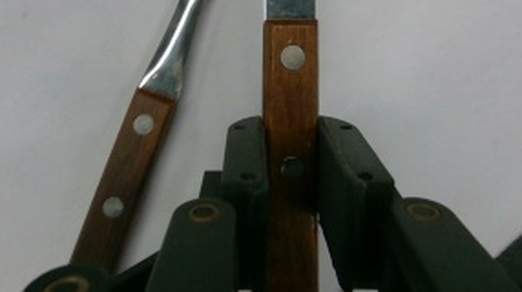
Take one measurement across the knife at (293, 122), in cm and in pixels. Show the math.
Real size ≈ 1.2 cm
Edge pixels: (263, 122), (316, 122)
Size in the image = 316 - 263 = 53 px
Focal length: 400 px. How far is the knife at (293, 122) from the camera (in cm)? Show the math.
Distance from the camera = focal length * real size / size in the image = 400 * 1.2 / 53 = 9.1 cm
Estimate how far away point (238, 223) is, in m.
0.071
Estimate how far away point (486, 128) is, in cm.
14.0
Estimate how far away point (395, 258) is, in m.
0.064
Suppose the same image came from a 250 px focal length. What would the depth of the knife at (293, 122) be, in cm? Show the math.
Distance from the camera = focal length * real size / size in the image = 250 * 1.2 / 53 = 5.7 cm
